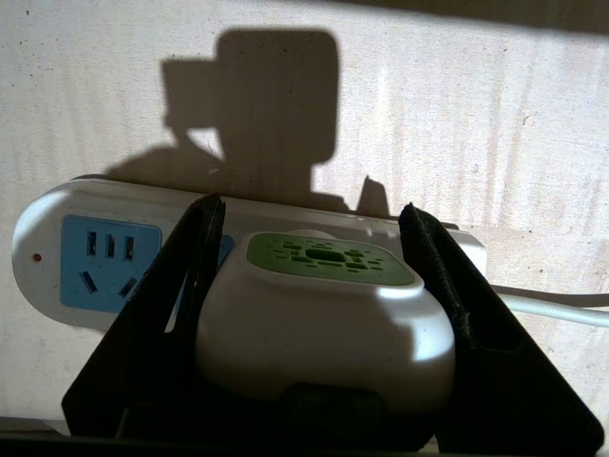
Comparing the spot at (550, 246) with the spot at (75, 218), the object at greater depth is the spot at (550, 246).
Straight-line distance, the strip near (61, 254) to the spot at (75, 218): 1.5 cm.
In camera coordinates, the spot at (240, 61) has a depth of 14.5 cm.
Along the camera's viewing axis, the strip near (61, 254) is 14.7 cm out.
Seen from the camera, the spot at (262, 101) lies at a depth of 14.9 cm.
The depth at the spot at (317, 131) is 15.2 cm.
